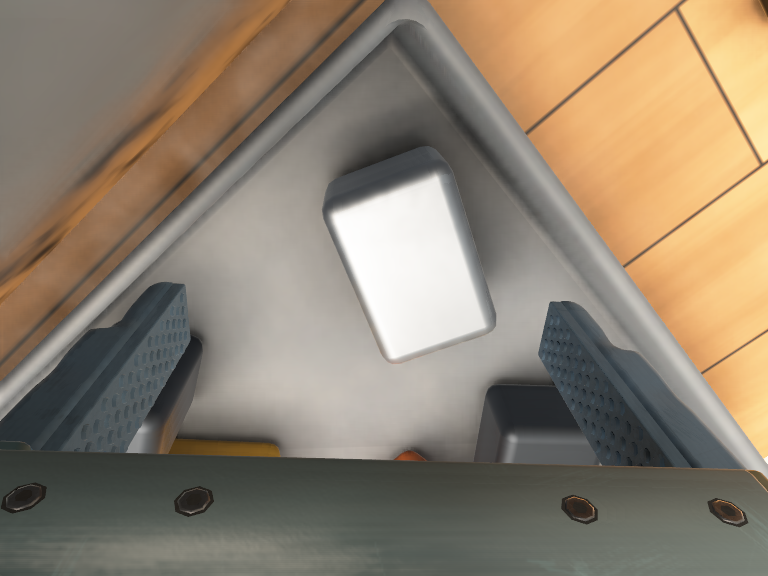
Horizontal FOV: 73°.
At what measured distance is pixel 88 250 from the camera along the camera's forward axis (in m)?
0.282

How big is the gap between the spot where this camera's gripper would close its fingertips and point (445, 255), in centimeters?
7.9

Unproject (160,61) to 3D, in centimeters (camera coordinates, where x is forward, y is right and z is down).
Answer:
(14.9, -6.4, -6.5)

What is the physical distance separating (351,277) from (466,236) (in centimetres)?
5.5

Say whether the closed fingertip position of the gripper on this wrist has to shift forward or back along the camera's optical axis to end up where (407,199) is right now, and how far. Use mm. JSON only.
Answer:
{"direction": "forward", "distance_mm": 57}

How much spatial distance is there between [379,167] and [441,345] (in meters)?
0.089

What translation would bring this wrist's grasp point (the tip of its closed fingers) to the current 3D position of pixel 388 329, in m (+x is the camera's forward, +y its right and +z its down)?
(0.082, 0.007, 0.009)

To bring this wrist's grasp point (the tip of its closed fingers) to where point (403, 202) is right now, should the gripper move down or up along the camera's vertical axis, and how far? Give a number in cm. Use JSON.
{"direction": "up", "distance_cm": 4.6}

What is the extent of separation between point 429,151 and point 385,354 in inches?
3.85

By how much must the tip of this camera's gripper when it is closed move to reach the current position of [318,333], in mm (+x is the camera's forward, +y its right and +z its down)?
(137, -33, 16)

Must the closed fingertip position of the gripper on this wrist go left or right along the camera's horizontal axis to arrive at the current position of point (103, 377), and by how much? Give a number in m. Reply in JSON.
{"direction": "left", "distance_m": 0.055}

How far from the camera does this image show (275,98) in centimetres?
25.6

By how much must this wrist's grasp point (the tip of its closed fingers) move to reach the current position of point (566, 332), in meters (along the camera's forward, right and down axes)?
(-0.016, 0.056, 0.002)

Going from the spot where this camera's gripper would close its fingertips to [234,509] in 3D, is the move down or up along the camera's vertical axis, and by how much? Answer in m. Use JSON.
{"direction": "down", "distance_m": 0.018}

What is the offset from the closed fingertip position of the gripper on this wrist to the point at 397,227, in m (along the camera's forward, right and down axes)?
(0.062, 0.010, -0.036)

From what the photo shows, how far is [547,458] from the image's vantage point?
28.3 cm

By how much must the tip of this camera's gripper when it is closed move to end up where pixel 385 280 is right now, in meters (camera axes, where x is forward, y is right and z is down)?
(0.071, 0.005, -0.013)

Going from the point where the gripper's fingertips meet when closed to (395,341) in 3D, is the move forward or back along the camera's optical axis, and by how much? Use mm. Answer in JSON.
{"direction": "forward", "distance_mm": 84}

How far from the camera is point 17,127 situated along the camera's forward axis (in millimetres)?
106

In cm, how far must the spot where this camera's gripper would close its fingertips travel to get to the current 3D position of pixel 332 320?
13.7
